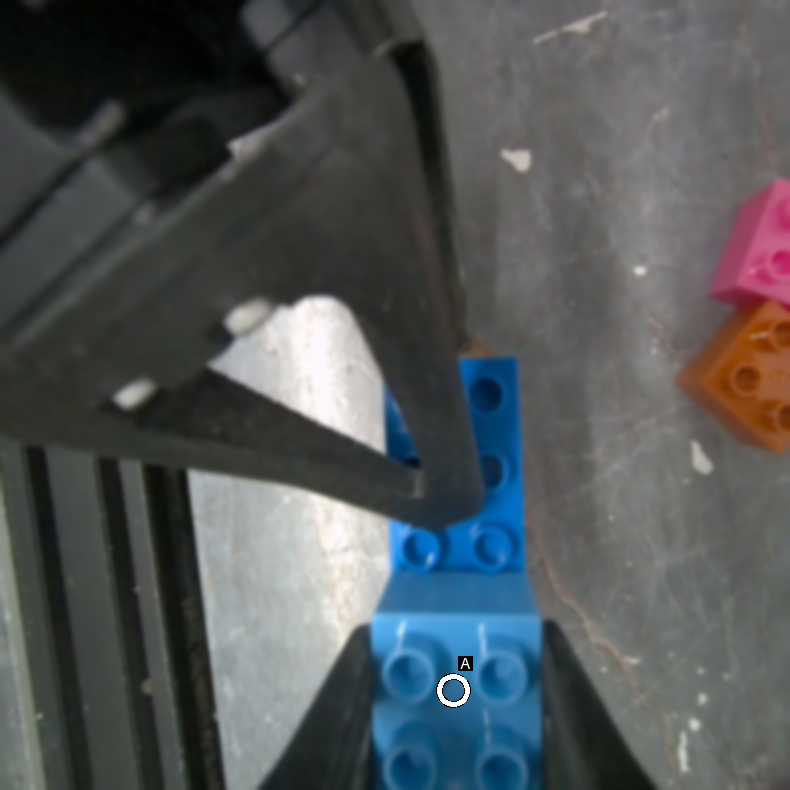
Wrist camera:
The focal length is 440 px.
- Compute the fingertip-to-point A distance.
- approx. 16mm
